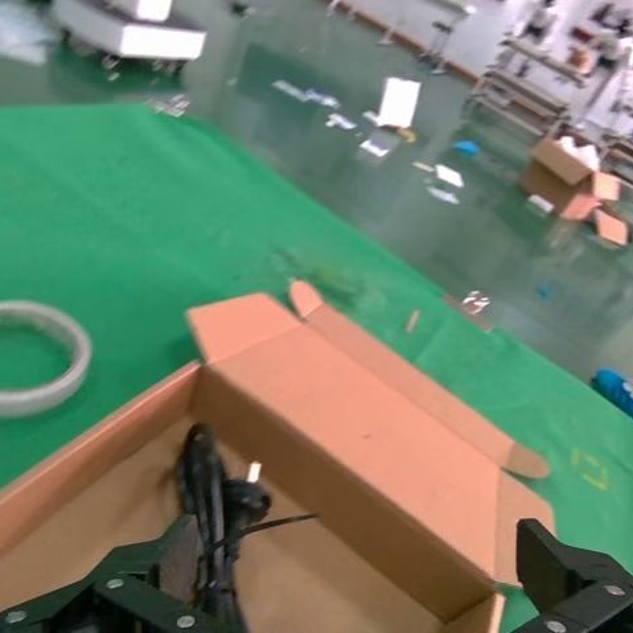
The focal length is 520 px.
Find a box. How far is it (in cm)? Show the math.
Pixel: (576, 189)
Endpoints: (530, 161), (599, 203)
Size in pixels = sqrt((599 - 530)**2 + (203 - 161)**2) = 81 px
Physical size ~ 60.2 cm
Distance from the camera = focal length * physical size / size in pixels = 520 * 60.2 / 81 = 386.5 cm
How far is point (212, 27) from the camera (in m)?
4.158
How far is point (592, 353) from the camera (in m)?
2.615
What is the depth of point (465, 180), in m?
3.851
